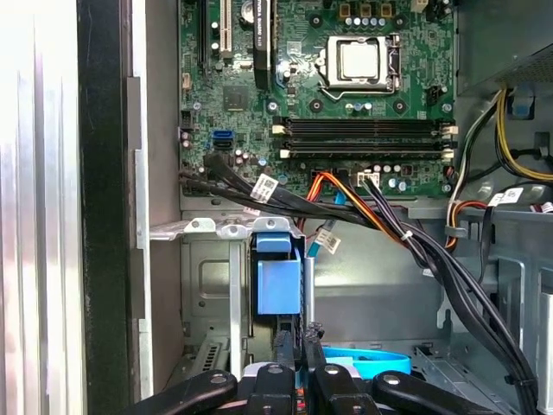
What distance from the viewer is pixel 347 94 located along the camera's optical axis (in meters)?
0.304

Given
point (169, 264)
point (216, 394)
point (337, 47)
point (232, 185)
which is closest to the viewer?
point (216, 394)

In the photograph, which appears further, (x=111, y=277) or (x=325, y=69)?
(x=325, y=69)

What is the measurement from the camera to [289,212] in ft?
0.813

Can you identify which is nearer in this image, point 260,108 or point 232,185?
point 232,185

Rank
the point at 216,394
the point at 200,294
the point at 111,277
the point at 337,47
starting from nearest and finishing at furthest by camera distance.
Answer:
the point at 216,394, the point at 111,277, the point at 337,47, the point at 200,294

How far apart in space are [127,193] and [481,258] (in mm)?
238

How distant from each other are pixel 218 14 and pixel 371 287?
285 mm

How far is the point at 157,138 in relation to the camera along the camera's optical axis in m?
0.236

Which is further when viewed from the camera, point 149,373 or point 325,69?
point 325,69

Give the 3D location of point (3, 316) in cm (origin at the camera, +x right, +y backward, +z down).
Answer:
(-26.1, -32.2, 10.0)

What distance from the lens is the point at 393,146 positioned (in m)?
0.300

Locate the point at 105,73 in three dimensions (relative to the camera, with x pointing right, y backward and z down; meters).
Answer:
(-0.073, -0.144, -0.058)

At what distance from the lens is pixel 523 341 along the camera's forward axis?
0.742ft

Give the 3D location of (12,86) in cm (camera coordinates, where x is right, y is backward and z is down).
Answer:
(-24.5, -31.3, -11.6)

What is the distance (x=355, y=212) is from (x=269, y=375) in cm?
17.3

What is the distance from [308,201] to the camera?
239mm

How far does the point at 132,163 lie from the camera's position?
151 mm

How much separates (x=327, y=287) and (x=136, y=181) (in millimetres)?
227

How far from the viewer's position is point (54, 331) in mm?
325

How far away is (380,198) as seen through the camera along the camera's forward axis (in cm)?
26.3

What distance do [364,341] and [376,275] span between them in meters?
0.066

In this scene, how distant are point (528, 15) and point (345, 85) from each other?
13.3 centimetres
